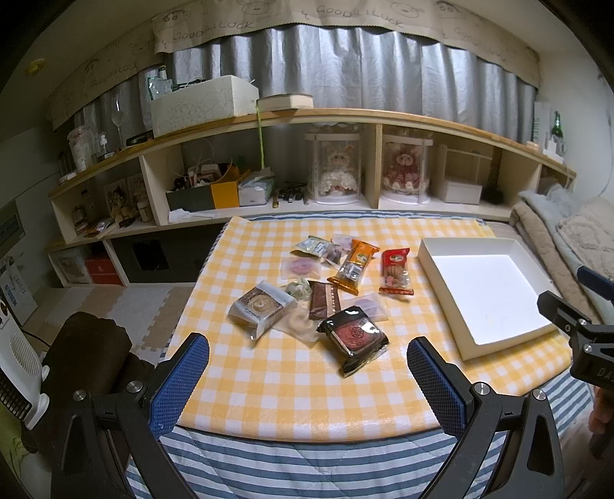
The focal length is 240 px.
Query: Which is nearer to us in this shot, the spot at <148, 447> or the spot at <186, 381>?
Result: Closer: the spot at <148, 447>
Query: How much farther into the scene does the spot at <212, 162> lie than the spot at <427, 131>?
Result: by 0.16 meters
Query: Does the spot at <393, 156> lie beyond 1 meter of the camera?
Result: No.
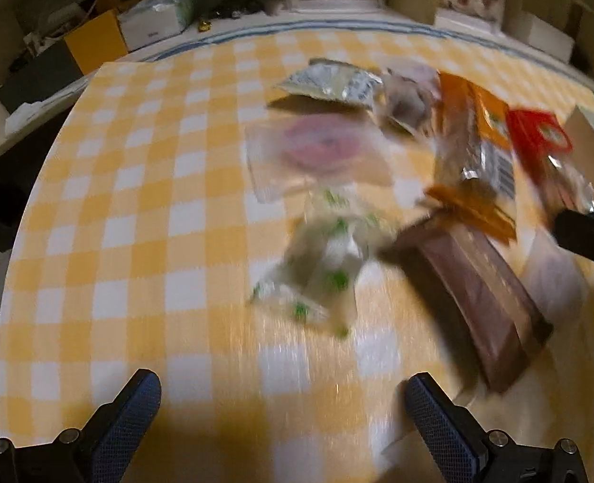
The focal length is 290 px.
Query: Which is nearer to us in this shot, the spot at <252, 251> or the spot at <181, 392>?
Result: Closer: the spot at <181, 392>
Query: Does the spot at <318, 382> lie beyond 0.13 meters of the camera?
Result: No.
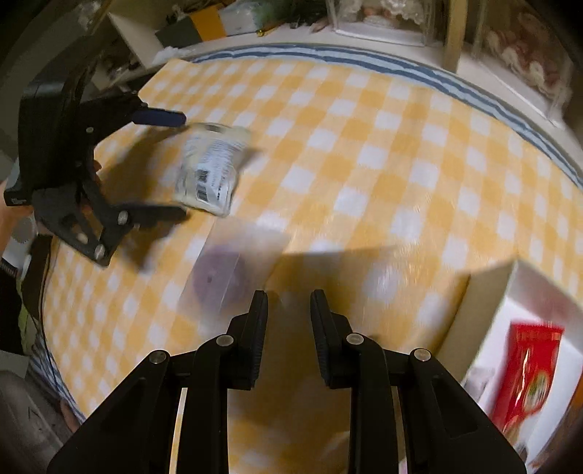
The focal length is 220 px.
Query: Which is nearer to us in this shot, the spot at <418, 287> or the spot at <125, 264>?
Result: Closer: the spot at <418, 287>
Query: Does the spot at <323, 338> lie beyond 0.05 meters of the camera?
Result: Yes.
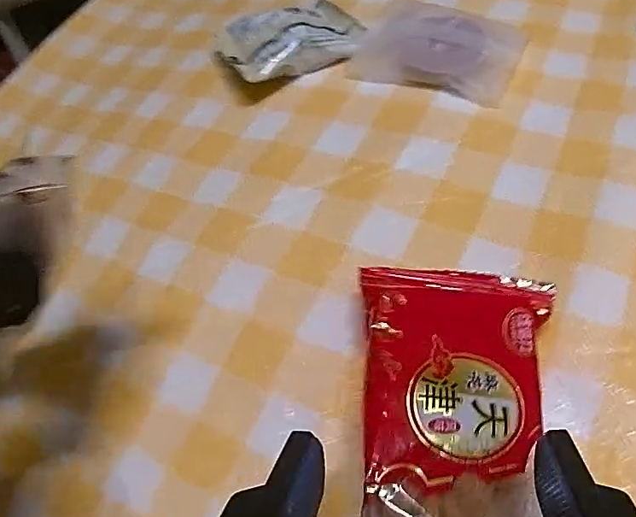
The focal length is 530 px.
Query: Which is nearer to us in this shot, the spot at <18, 435> or the spot at <46, 127>?
Result: Closer: the spot at <18, 435>
Query: Does the spot at <562, 21> lie beyond 0.1 meters of the camera?
Result: Yes.
